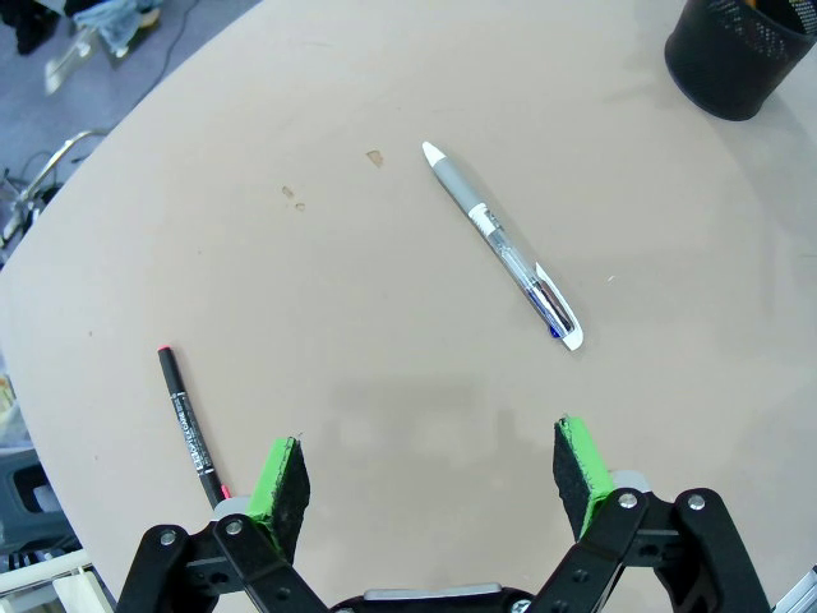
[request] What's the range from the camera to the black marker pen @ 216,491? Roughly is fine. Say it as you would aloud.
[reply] Ten inches.
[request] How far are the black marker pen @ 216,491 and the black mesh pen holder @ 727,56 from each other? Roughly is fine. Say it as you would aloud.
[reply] Fifteen inches.
